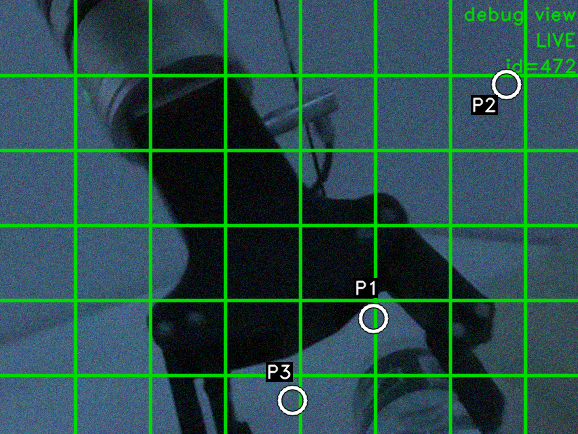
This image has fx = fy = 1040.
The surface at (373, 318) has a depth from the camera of seven hundred forty-six millimetres.
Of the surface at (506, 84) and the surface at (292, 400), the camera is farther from the surface at (506, 84).
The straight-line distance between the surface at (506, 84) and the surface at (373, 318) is two hundred twenty-seven millimetres.
